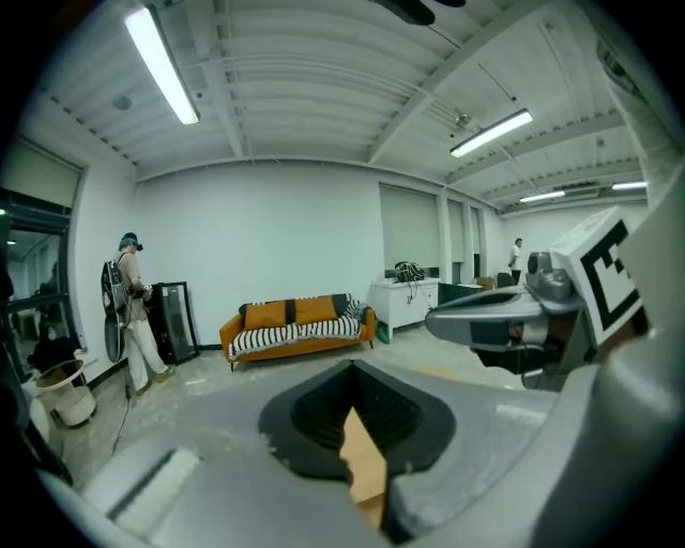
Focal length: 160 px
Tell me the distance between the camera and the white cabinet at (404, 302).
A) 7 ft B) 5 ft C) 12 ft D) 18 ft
A
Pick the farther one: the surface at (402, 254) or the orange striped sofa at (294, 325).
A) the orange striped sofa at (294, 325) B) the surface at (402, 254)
B
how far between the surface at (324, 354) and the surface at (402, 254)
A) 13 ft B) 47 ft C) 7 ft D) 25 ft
C
